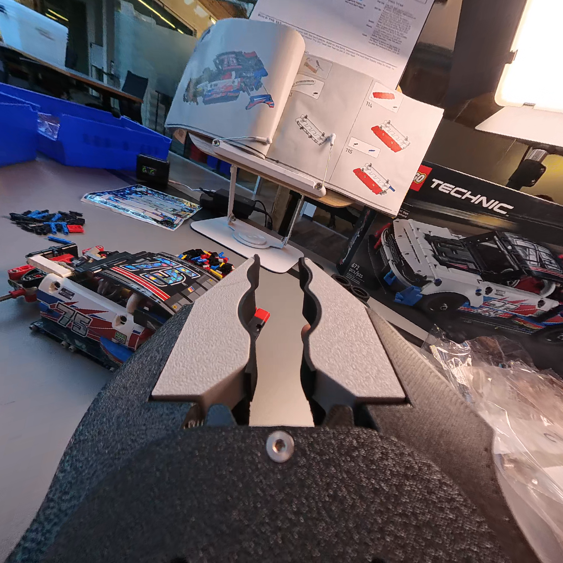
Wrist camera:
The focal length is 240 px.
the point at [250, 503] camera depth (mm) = 42
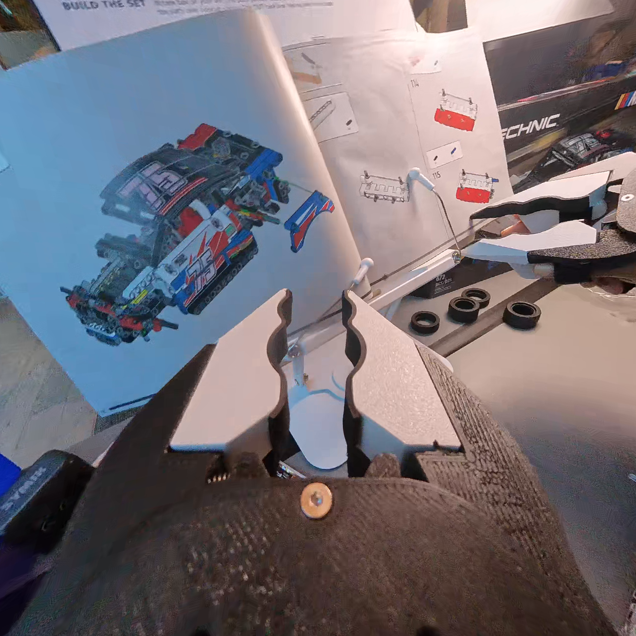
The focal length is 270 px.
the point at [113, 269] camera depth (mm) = 144
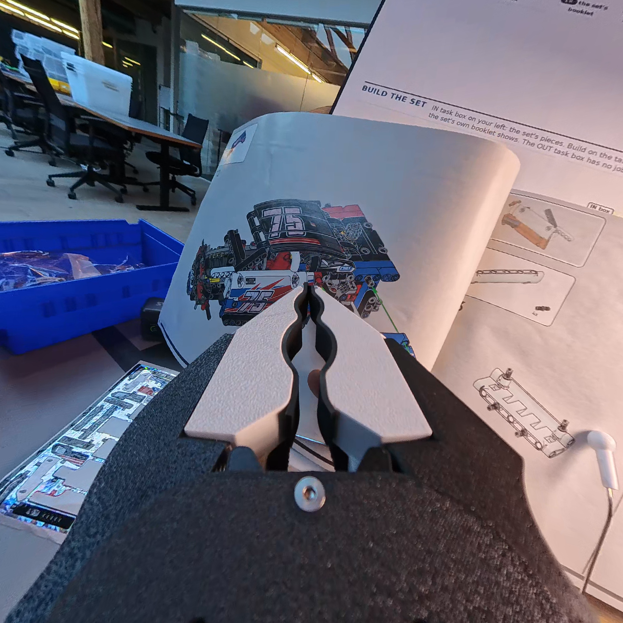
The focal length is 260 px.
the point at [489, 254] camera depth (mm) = 150
